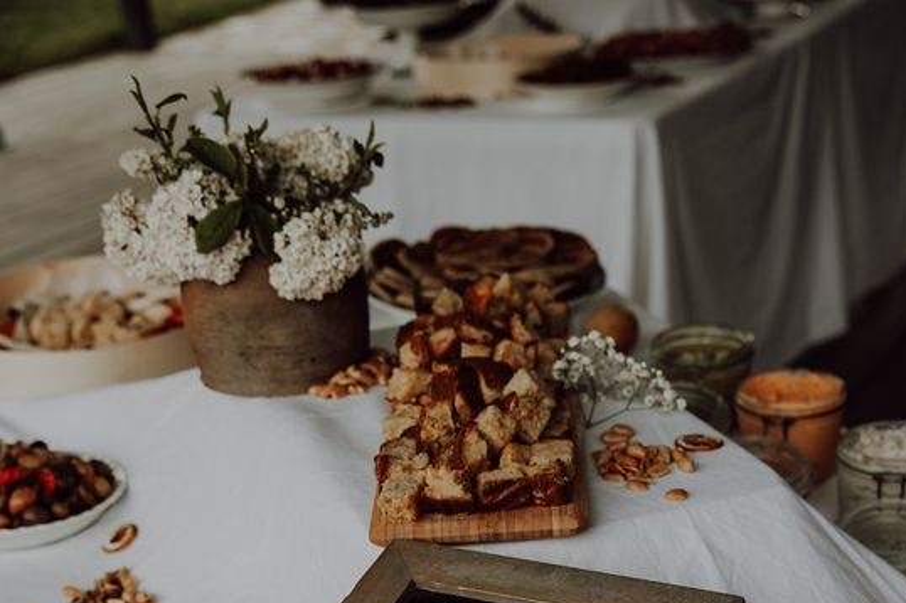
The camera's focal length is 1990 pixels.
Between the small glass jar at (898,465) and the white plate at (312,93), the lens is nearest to the small glass jar.
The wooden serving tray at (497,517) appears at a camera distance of 170 centimetres.
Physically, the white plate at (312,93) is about 20 centimetres in length.
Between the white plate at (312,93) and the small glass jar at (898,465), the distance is 158 centimetres.
